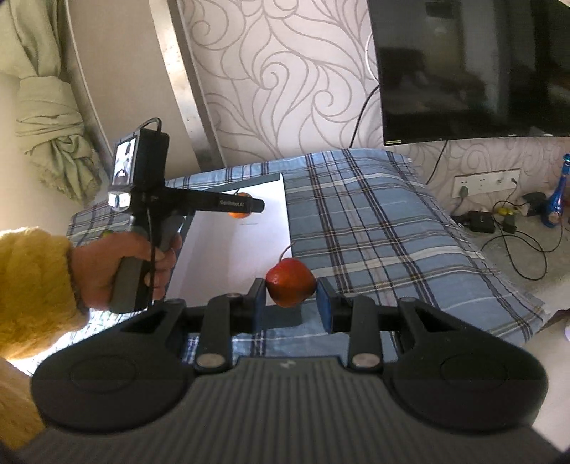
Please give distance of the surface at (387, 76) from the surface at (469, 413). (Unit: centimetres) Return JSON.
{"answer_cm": 64.9}
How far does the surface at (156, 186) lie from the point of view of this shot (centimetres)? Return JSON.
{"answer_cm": 23.1}
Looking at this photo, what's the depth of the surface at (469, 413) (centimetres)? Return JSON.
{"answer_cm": 3.2}
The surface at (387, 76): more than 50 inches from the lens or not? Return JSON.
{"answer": false}
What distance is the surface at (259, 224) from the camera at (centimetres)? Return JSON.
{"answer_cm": 43.3}
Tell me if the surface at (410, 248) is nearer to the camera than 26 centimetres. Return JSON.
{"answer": false}
